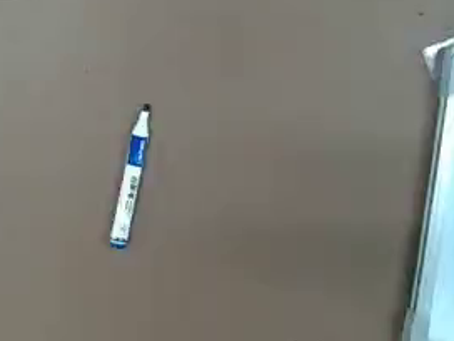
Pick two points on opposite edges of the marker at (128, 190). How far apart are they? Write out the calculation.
True size ≈ 13.7 cm
Edges: (117, 248), (146, 104)
Size in the image = √((146 - 117)² + (248 - 104)²) = 147 px
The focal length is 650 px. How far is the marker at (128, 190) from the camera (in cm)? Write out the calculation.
Distance = focal length × true size / size in the image = 650 × 13.7 / 147 = 60.6 cm
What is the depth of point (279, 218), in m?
0.612
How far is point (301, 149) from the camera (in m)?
0.605
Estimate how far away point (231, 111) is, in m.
0.604
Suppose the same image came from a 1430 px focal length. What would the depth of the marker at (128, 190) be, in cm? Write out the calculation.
Distance = focal length × true size / size in the image = 1430 × 13.7 / 147 = 133.3 cm
